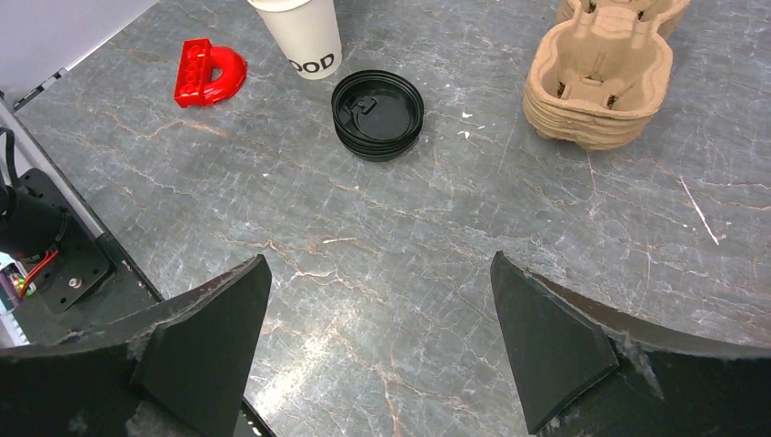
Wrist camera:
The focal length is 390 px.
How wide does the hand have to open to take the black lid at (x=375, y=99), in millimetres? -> I'd put it at 91 mm.
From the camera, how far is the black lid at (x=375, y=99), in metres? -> Close to 0.41 m.
